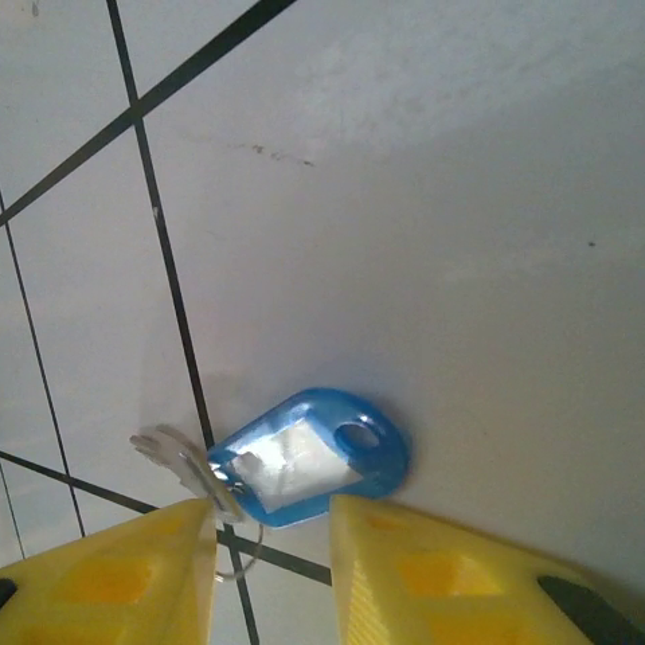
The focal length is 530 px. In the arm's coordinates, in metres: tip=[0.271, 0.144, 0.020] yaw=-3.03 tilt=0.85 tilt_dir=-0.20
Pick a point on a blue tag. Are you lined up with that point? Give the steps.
Blue tag: at (323, 444)
Going straight down, the gripper lands at: (309, 503)
Offset right in the picture ~ 0.005 m
Offset up in the picture ~ 0.014 m
Picture right, in the arm's axes = (cos(yaw), sin(yaw)) = (cos(-3.03), sin(-3.03)) = (-0.994, -0.111)
Picture up, in the arm's axes = (-sin(yaw), cos(yaw)) = (0.111, -0.994)
Move = offset right * picture right + offset up * picture up = 0.005 * (-0.994, -0.111) + 0.014 * (0.111, -0.994) = (-0.003, -0.014) m
New position = tip + move = (0.271, 0.144) + (-0.003, -0.014) = (0.268, 0.130) m
Distance to move = sqrt((-0.003)**2 + (-0.014)**2) = 0.014 m
Lined up (within 0.02 m)? 0.014 < 0.02, so yes
